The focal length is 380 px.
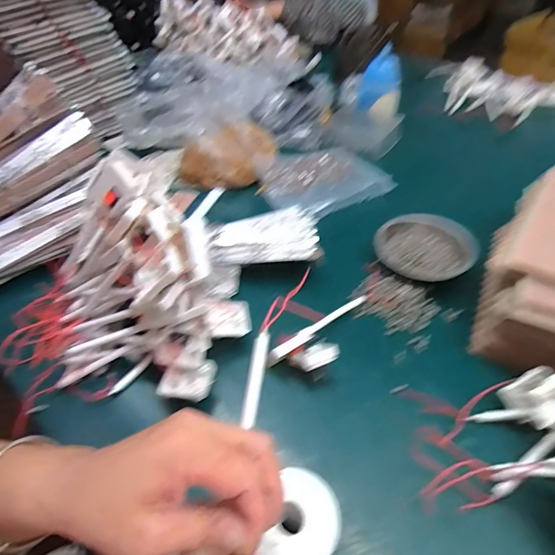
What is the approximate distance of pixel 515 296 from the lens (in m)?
0.396

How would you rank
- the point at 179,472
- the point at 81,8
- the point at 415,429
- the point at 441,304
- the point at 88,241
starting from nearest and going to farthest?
the point at 179,472 < the point at 415,429 < the point at 88,241 < the point at 441,304 < the point at 81,8

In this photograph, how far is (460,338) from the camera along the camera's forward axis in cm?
46.6

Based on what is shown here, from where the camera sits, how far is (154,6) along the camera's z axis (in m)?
1.112

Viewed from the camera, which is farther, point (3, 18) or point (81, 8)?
point (81, 8)

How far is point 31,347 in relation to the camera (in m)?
0.432

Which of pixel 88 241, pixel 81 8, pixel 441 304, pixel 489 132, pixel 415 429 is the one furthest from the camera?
pixel 489 132

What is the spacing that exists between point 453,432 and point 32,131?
2.207 ft

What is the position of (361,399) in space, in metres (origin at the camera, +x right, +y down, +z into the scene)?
(0.091, 0.132, 0.414)

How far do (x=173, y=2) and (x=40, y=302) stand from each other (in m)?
0.868

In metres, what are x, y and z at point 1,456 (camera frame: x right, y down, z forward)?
(-0.180, 0.117, 0.251)

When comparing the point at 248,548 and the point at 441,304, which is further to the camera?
the point at 441,304

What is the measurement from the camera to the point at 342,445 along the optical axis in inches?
14.85

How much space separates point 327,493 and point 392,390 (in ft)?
0.522

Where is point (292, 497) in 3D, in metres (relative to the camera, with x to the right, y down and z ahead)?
(0.011, 0.164, 0.287)

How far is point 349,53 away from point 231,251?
642mm

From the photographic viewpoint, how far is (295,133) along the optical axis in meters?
0.802

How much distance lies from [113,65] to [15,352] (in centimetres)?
61.8

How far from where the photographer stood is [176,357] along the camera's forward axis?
40.2 cm

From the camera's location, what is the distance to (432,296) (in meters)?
0.502

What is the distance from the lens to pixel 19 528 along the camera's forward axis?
0.730 ft

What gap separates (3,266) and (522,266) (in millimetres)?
615

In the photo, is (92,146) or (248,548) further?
(92,146)
